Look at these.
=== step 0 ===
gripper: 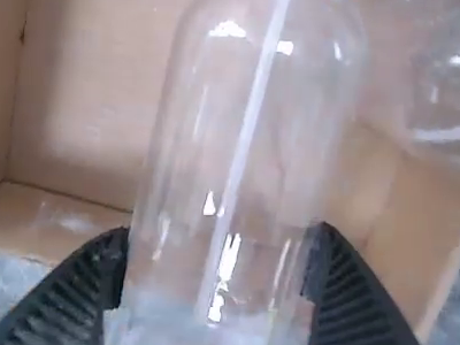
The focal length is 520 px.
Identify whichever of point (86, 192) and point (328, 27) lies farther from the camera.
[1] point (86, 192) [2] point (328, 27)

1

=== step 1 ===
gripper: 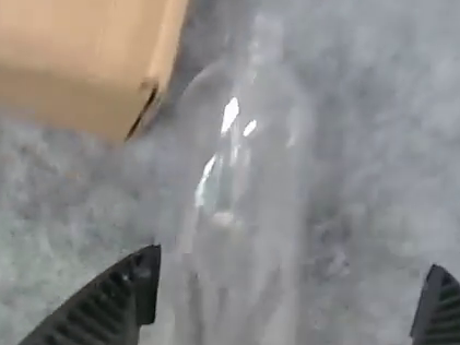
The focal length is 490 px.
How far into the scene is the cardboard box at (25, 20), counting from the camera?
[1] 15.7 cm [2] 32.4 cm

1

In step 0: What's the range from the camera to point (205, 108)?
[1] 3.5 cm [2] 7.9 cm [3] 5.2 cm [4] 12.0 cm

4

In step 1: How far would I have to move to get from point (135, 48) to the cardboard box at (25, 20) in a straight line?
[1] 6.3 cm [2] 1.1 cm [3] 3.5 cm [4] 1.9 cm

3

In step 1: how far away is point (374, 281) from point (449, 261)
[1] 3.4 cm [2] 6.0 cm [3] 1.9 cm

1

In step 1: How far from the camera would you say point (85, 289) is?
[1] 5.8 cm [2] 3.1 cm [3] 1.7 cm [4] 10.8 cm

4

